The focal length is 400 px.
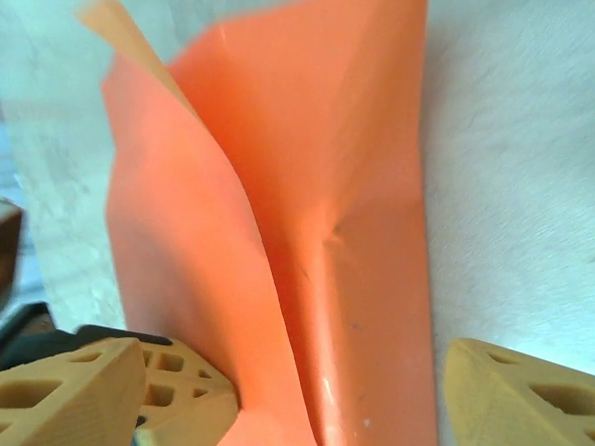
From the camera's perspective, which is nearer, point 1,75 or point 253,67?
point 253,67

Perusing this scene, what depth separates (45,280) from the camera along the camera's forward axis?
624 millimetres

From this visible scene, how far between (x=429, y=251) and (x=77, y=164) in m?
0.39

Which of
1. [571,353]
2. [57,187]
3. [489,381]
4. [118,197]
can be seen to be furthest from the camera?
[57,187]

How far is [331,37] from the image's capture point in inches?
4.22

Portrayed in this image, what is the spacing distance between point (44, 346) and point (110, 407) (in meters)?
0.10

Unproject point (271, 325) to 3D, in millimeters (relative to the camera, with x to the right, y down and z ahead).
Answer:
(-8, 32, 123)

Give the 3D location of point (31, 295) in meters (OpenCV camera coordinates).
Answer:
(-0.440, 0.120, 0.647)

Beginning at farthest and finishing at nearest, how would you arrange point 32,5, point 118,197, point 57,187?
point 57,187, point 32,5, point 118,197

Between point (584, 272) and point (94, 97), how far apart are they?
38.0 centimetres

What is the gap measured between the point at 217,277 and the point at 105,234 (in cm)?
31.6

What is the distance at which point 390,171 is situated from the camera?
12.1cm

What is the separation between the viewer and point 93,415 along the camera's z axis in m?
0.07

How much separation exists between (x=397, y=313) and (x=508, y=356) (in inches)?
2.15

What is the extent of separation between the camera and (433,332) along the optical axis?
6.79 inches

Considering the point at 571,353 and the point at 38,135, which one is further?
the point at 38,135

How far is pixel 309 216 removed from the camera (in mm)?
111

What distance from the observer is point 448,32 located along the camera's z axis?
0.463 ft

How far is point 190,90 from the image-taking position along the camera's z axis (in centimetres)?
12.9

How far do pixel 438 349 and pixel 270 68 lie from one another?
135 mm

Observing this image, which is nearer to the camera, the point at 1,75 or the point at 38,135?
the point at 38,135

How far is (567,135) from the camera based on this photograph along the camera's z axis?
125mm

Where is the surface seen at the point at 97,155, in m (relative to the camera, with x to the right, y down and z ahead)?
(-0.193, -0.065, 0.376)
